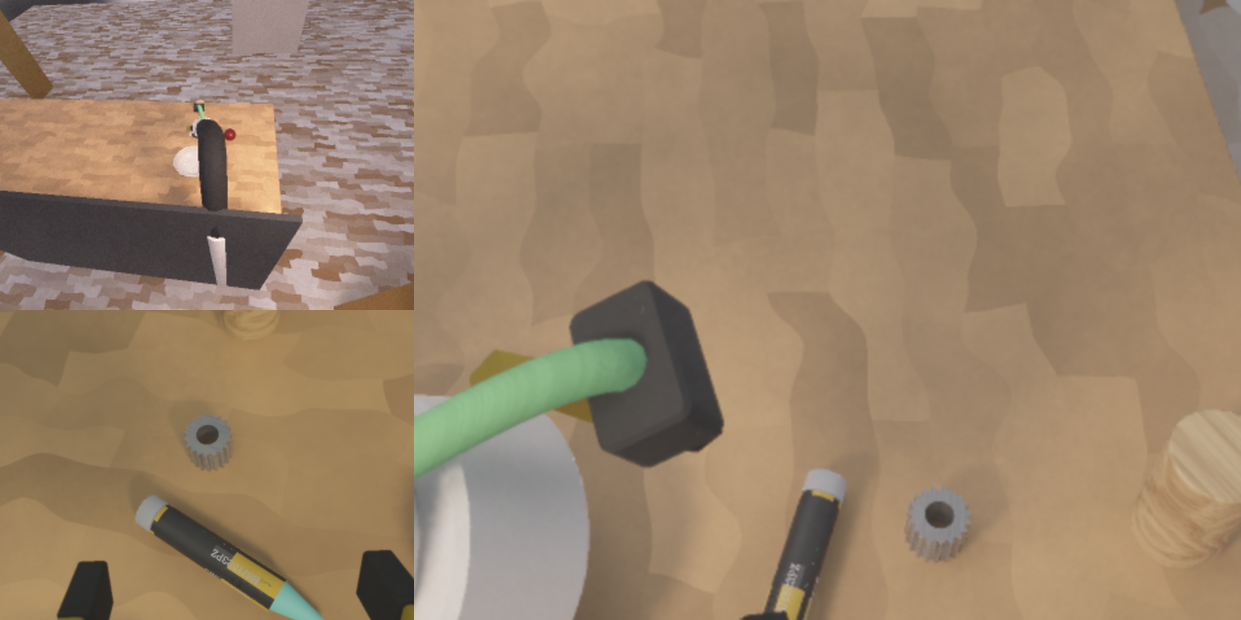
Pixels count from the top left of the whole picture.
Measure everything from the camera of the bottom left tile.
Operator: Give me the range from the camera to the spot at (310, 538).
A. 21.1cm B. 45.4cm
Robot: A. 21.1cm
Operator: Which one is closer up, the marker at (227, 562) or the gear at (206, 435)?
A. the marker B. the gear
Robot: A. the marker
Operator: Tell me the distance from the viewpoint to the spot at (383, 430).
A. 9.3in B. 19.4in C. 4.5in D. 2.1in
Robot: A. 9.3in
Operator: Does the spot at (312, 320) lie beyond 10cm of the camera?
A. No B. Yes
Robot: B. Yes
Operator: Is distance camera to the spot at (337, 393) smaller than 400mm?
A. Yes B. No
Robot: A. Yes
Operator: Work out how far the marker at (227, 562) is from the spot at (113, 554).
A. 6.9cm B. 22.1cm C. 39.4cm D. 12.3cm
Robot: A. 6.9cm
